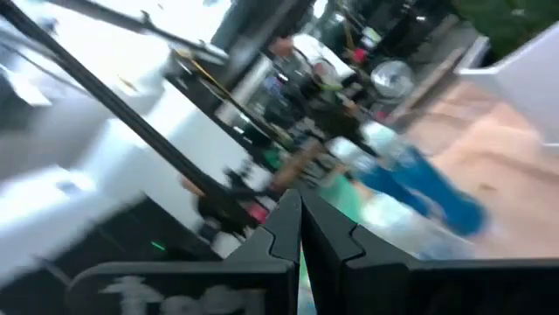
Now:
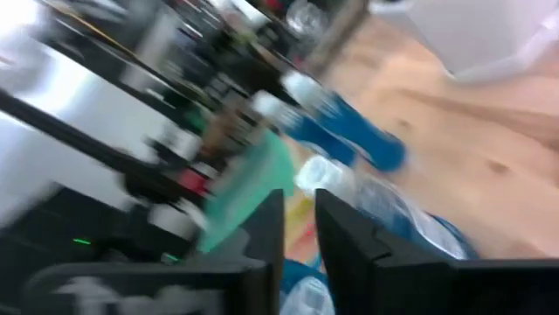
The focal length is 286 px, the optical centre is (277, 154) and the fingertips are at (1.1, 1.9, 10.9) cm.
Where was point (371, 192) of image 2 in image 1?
[436, 239]
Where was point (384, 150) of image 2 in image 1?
[460, 209]
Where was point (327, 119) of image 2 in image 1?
[402, 170]
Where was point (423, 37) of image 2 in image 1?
[514, 102]
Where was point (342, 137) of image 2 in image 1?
[418, 191]
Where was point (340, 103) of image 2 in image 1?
[418, 156]
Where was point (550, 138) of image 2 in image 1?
out of view
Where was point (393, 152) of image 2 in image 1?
[471, 213]
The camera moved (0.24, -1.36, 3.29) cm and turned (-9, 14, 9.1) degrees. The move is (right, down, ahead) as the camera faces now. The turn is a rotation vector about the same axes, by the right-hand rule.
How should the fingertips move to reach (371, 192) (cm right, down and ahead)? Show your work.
Same point in image 1: (436, 239)
Lens distortion: small
Corrected for the turn = (436, 239) rotated by (9, -14, -9.1) degrees = (358, 168)
Parallax in y = 168 - 192 = -24 px
Pixels from centre = 168 - 154 = 14 px
Depth = (focal length * move down - pixels from centre * move ahead) / parallax = (286 * (-1.36) - 14 * 3.29) / (-24) = (-388.96 - 46.06) / (-24) = -435.02 / (-24) = 18.1 cm
Right of the camera = (x - centre x) * depth / focal length = (371 - 277) * 18.1 / 286 = 5.9 cm
Down from the camera = (y - centre y) * depth / focal length = (192 - 154) * 18.1 / 286 = 2.4 cm
From the fingertips = (right, down, depth) - fingertips = (5.9, 2.4, 18.1) - (1.1, 1.9, 10.9) = (4.8, 0.5, 7.2) cm
Is that point where the fingertips would close? no
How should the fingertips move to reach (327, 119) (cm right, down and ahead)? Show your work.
Same point in image 1: (402, 170)
Lens distortion: small
Corrected for the turn = (402, 170) rotated by (9, -14, -9.1) degrees = (324, 112)
Parallax in y = 112 - 119 = -7 px, too small to triangulate
Estimated depth ~ 32.4 cm
Right of the camera = (x - centre x) * depth / focal length = (327 - 277) * 32.4 / 286 = 5.7 cm
Down from the camera = (y - centre y) * depth / focal length = (119 - 154) * 32.4 / 286 = -4.0 cm
From the fingertips = (right, down, depth) - fingertips = (5.7, -4.0, 32.4) - (1.1, 1.9, 10.9) = (4.6, -5.9, 21.5) cm
Is that point where the fingertips would close? no
